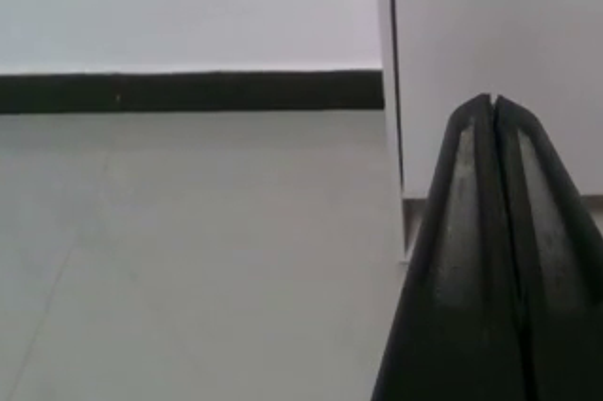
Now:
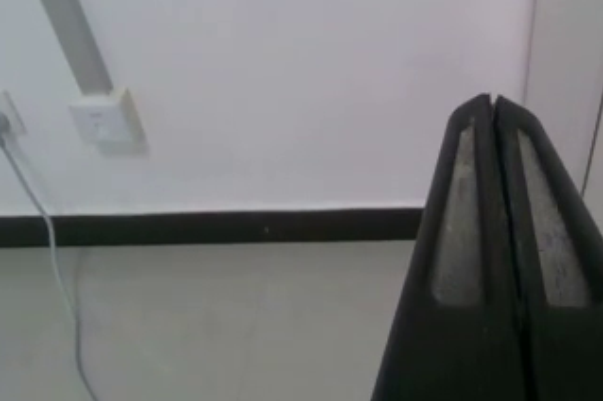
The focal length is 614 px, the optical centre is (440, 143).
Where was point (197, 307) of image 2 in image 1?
[21, 182]
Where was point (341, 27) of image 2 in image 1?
out of view
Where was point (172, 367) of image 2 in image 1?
out of view
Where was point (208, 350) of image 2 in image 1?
[27, 229]
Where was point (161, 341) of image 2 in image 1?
out of view
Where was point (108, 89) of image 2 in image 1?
out of view
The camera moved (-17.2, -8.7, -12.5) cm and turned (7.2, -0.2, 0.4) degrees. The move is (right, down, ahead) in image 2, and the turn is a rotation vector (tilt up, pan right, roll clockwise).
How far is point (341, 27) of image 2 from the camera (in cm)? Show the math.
In image 1: out of view, so can't triangulate
Estimated depth ≈ 72.8 cm
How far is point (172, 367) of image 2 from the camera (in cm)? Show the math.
In image 1: out of view, so can't triangulate
Estimated depth ≈ 81.1 cm
